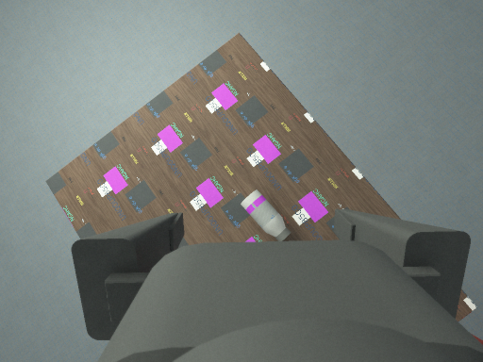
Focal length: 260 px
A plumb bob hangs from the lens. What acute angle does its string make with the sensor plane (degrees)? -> 80
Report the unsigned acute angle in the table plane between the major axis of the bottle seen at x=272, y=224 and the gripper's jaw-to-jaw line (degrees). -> 50
